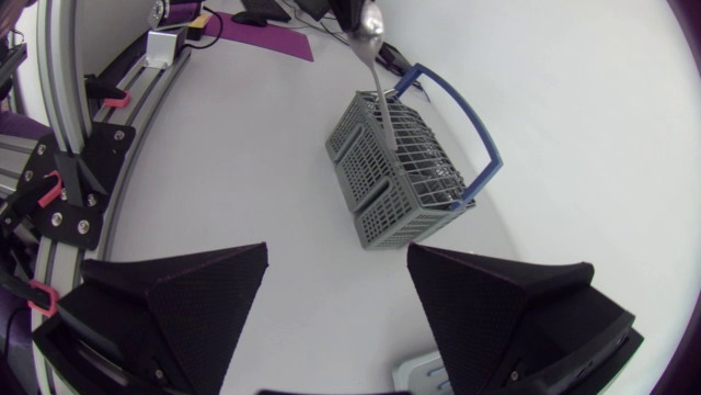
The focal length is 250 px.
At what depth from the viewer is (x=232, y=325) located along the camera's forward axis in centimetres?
7.0

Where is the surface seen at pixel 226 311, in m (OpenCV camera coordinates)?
(-0.037, 0.041, 0.067)

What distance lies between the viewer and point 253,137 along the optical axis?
37.2 cm

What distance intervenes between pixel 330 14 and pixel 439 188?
4.680ft

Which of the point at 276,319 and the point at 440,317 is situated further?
the point at 276,319

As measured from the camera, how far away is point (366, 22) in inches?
4.78

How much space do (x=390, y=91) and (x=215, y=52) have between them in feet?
1.374

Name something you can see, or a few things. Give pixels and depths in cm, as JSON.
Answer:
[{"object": "cutlery basket", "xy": [400, 177], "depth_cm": 28.5}, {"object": "table", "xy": [275, 144], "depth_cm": 38.8}]

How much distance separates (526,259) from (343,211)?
609mm

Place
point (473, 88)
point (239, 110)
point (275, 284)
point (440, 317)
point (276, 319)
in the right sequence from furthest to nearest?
1. point (473, 88)
2. point (239, 110)
3. point (275, 284)
4. point (276, 319)
5. point (440, 317)

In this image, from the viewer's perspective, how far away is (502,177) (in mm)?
686

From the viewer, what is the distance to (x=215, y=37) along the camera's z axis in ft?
1.682

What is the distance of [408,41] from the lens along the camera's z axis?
3.829 feet

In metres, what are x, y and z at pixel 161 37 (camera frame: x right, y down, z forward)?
(-0.295, -0.242, 0.277)

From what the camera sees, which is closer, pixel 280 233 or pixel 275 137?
pixel 280 233

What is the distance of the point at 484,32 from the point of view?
74.6 centimetres

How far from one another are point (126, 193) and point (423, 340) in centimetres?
43.6

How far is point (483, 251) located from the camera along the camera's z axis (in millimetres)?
506
